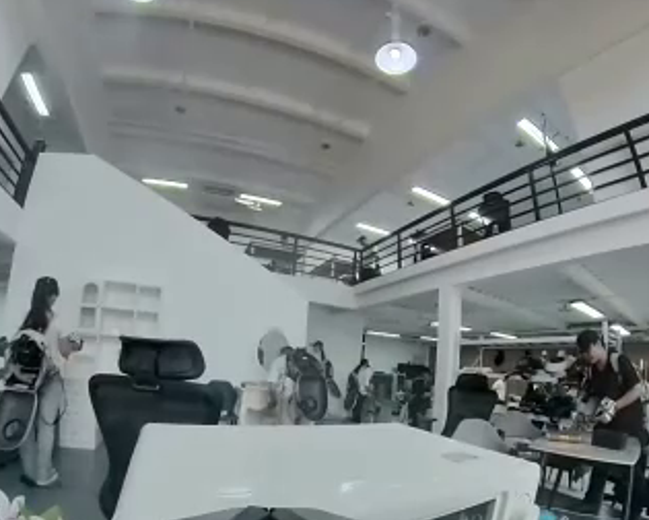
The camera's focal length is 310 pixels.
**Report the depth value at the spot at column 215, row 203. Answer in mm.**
It's roughly 8403 millimeters from the lens.

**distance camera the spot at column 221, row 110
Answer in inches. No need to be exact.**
Depth: 243 inches.

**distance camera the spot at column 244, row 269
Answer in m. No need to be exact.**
It's 4.21 meters away.

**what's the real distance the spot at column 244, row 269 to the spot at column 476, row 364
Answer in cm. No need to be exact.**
Just about 382 centimeters.

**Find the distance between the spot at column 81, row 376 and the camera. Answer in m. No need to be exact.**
About 2.69 meters.

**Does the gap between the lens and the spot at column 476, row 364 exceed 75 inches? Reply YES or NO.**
YES.

